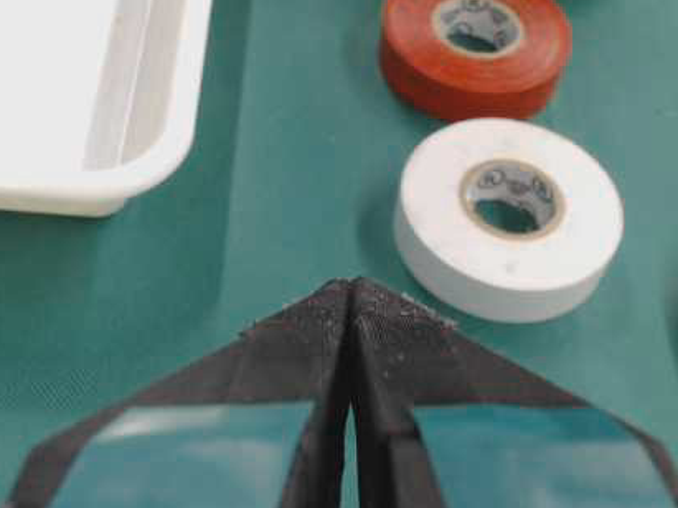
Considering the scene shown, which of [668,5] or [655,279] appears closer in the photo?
[655,279]

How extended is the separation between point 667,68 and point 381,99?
0.399 feet

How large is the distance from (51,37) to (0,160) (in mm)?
64

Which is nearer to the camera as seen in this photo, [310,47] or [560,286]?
[560,286]

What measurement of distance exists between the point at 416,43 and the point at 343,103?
0.111 ft

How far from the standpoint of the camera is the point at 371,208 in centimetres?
35.7

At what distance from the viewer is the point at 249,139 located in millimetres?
371

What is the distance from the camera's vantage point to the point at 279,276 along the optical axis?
333 mm

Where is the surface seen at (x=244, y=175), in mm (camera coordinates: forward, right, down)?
(359, -32, -27)

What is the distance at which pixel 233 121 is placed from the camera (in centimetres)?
37.6

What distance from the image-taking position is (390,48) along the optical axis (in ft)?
1.26

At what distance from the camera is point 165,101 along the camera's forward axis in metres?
0.32

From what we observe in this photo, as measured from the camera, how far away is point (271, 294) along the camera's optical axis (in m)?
0.33

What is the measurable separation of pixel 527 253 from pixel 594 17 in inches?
6.51

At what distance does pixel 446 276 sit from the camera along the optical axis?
31.7 centimetres

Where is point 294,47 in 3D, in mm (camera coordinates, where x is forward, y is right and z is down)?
(407, -17, -80)

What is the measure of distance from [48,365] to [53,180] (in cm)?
5.3

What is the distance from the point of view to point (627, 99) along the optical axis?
0.41 metres

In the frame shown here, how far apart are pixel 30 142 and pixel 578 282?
7.34 inches

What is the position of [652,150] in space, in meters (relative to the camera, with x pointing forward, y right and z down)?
(0.393, 0.116, -0.038)
